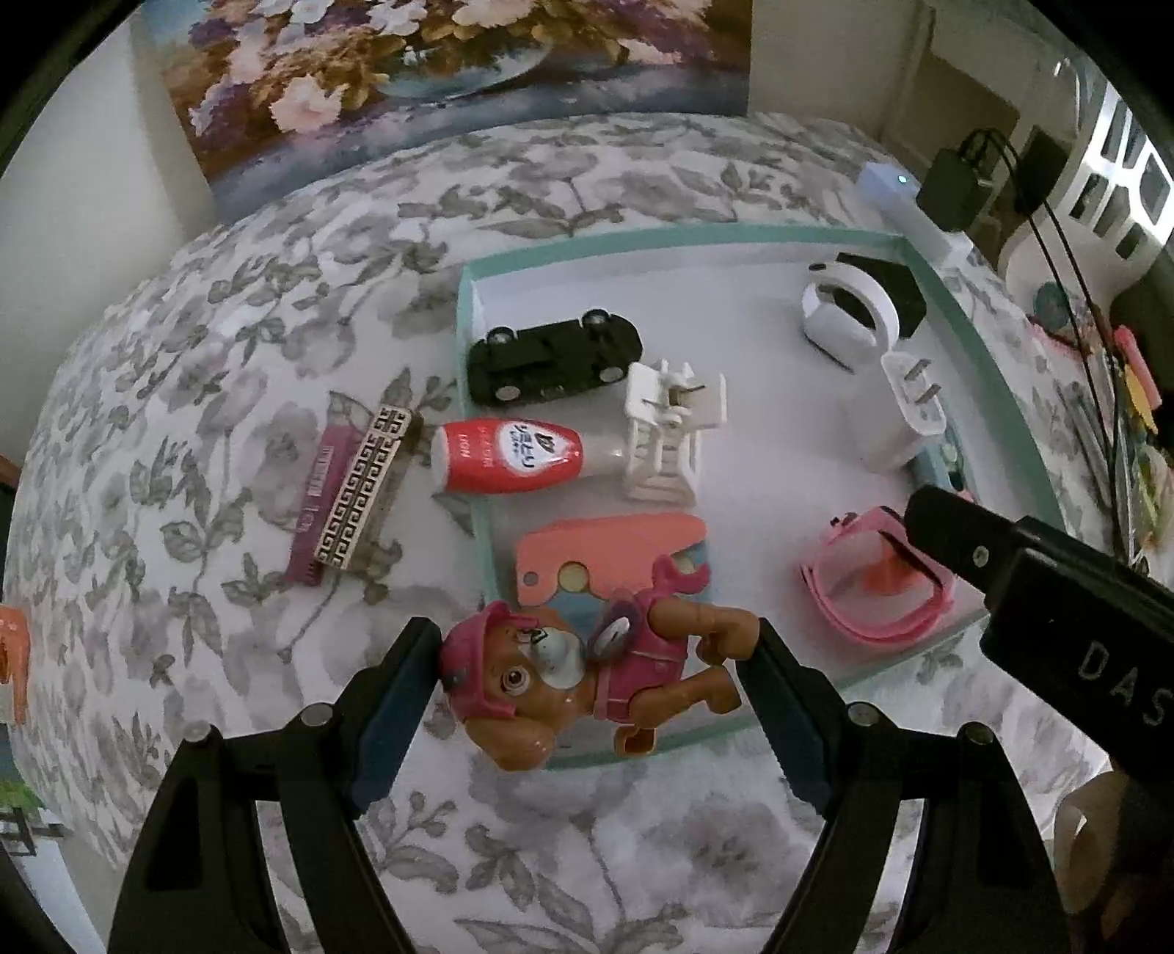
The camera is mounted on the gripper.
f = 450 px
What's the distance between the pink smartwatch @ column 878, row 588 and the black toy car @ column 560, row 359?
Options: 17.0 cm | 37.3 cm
17.0 cm
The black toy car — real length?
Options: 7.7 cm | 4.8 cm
7.7 cm
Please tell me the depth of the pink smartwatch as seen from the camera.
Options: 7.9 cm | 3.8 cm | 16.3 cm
16.3 cm
